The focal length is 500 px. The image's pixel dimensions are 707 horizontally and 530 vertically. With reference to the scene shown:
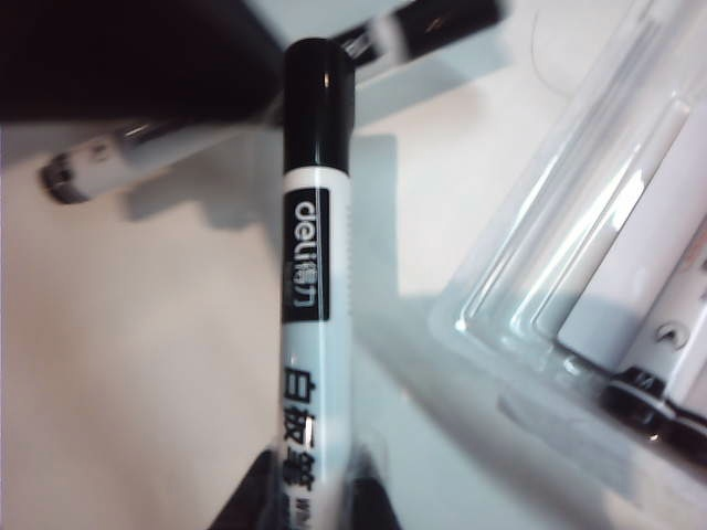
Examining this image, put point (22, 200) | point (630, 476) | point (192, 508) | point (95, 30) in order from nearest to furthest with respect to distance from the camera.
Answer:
point (95, 30)
point (630, 476)
point (192, 508)
point (22, 200)

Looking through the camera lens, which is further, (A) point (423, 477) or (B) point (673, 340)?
(A) point (423, 477)

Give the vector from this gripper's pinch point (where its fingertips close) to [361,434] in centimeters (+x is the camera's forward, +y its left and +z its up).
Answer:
(5.0, -0.9, -1.2)

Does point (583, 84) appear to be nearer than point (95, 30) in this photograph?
No

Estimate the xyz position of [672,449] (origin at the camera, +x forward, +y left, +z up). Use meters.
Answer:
(0.117, -0.072, -0.043)

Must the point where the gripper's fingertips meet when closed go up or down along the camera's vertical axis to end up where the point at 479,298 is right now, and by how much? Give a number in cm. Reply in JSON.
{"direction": "up", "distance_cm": 2.7}

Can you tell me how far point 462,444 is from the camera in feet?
0.456

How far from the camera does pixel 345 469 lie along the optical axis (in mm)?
93

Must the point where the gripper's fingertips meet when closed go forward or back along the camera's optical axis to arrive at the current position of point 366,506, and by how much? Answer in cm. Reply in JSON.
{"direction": "back", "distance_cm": 1.9}

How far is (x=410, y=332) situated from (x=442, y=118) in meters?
0.071

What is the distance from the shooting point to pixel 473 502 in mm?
135

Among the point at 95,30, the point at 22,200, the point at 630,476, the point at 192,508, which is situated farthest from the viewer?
the point at 22,200

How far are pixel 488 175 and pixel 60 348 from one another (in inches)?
6.07

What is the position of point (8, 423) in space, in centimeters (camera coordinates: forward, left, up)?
(16.9, 11.8, -5.4)

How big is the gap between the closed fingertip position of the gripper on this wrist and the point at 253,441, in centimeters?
6.2

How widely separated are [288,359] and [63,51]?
79 millimetres

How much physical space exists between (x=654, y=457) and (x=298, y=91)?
0.124 m

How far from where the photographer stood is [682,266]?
0.124m

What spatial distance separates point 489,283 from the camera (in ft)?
0.488

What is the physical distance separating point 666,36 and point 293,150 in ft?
0.421

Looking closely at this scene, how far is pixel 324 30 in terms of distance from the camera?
0.184m

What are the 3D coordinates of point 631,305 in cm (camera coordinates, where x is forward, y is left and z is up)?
(12.6, -6.8, -1.0)

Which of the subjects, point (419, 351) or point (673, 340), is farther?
point (419, 351)

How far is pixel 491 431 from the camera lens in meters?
0.138

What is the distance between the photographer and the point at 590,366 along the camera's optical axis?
0.424 feet

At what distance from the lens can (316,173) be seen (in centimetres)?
10.5

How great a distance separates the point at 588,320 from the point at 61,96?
13.3 centimetres
